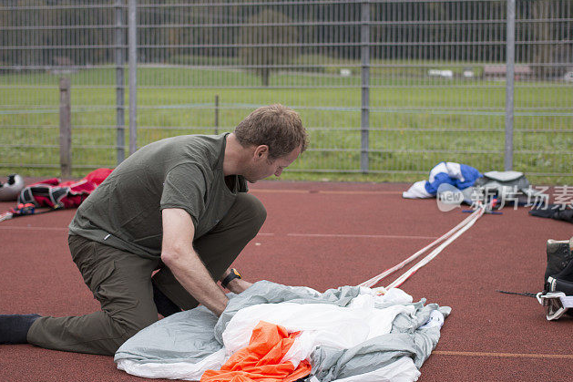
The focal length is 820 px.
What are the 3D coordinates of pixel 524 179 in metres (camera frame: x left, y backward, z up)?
(-2.94, -10.13, 0.15)

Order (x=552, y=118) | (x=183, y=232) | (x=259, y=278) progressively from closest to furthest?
(x=183, y=232)
(x=259, y=278)
(x=552, y=118)

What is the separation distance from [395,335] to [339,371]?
388mm

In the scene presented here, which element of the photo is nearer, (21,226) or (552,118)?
(21,226)

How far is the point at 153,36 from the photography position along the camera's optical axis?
12.9 m

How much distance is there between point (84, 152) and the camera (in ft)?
44.3

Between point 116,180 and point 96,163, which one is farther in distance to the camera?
point 96,163

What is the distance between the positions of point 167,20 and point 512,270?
8.14 metres

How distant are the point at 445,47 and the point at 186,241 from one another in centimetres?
892

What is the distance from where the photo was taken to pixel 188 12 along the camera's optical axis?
41.9 feet

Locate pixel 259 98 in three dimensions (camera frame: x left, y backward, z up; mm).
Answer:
(421, -12569, 1416)

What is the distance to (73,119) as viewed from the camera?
14260 millimetres

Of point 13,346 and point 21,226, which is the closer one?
point 13,346

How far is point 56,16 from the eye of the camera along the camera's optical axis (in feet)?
42.8

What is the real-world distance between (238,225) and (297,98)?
795 centimetres

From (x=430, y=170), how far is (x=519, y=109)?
5.13 feet

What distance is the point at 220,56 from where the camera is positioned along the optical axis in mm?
12714

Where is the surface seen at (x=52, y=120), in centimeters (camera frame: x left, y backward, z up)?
(396, -1375, 119)

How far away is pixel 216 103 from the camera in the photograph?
1280 cm

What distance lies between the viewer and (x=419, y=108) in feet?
40.2

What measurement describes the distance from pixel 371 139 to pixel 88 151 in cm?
468

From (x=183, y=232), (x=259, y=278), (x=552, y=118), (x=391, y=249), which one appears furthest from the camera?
(x=552, y=118)

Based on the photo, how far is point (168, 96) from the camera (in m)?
12.9
